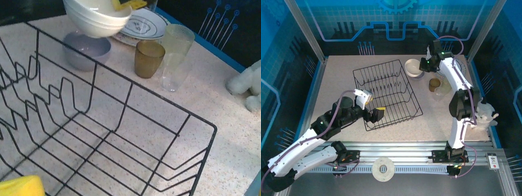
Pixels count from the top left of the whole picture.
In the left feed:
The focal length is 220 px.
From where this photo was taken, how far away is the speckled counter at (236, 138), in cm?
Somewhere near 49.1 centimeters.
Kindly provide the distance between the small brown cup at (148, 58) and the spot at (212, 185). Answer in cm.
approx 30.9 centimeters
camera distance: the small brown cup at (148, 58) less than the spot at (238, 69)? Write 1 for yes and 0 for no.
1
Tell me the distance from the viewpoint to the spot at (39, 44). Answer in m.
Close to 0.591 meters.
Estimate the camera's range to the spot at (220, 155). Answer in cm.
Close to 44.8 centimeters.
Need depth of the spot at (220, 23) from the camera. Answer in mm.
747 millimeters from the camera.
